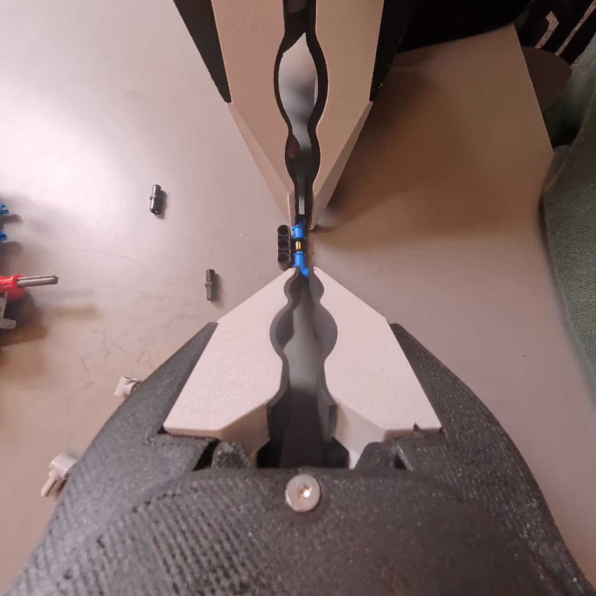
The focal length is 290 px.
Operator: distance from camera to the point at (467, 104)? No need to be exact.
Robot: Maybe 8 in.
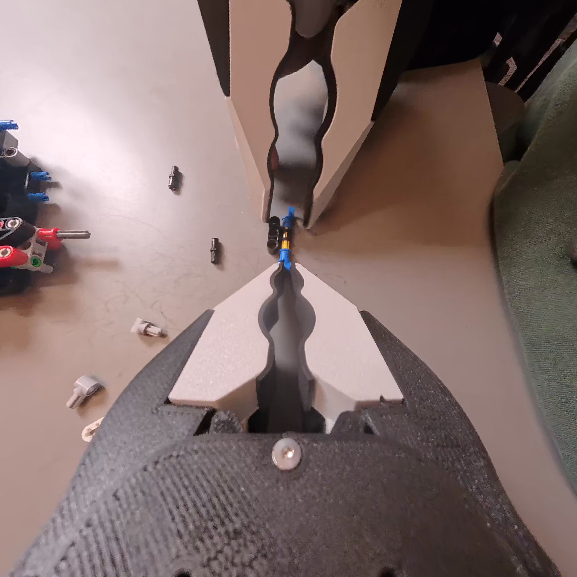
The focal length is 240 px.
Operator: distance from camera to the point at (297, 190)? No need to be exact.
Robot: Maybe 7 in.
